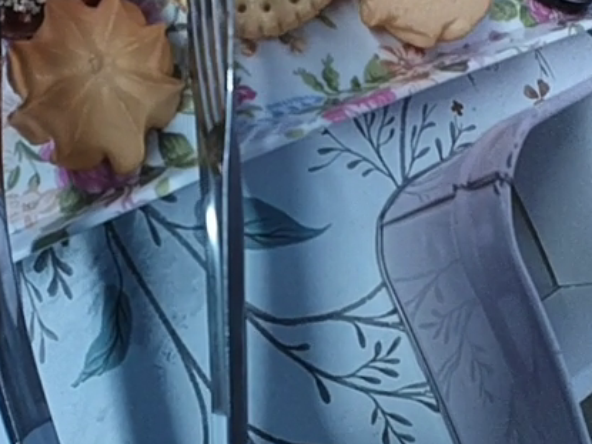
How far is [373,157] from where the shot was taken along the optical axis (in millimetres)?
124

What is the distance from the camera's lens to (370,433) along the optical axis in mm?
114

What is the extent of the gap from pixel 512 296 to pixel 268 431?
0.071m

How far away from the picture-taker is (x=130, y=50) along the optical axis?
0.098 meters

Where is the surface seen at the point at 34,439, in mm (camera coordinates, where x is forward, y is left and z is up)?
(68, 43, -37)

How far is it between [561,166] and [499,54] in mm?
35

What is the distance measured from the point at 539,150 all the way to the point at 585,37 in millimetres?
72

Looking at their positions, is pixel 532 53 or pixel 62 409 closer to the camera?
pixel 62 409

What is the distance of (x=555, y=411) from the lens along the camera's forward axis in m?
0.067

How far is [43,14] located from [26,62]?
1.4cm

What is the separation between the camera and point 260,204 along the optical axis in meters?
0.118

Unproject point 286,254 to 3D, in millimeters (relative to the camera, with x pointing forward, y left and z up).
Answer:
(117, 2, -8)

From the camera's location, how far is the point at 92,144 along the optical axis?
0.329ft

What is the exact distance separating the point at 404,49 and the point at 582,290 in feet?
0.256

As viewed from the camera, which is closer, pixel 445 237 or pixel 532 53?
pixel 445 237

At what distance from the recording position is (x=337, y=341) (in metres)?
0.116

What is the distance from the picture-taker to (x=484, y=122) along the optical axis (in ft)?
0.427

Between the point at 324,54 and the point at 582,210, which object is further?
the point at 324,54

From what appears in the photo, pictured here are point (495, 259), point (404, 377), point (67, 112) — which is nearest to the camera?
point (495, 259)

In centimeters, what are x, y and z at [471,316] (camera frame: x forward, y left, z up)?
(8.3, -3.2, -1.7)

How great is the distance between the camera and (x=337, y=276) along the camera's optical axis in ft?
0.389

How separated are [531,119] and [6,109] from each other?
0.118 meters

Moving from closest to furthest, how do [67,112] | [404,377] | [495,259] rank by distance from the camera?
[495,259], [67,112], [404,377]
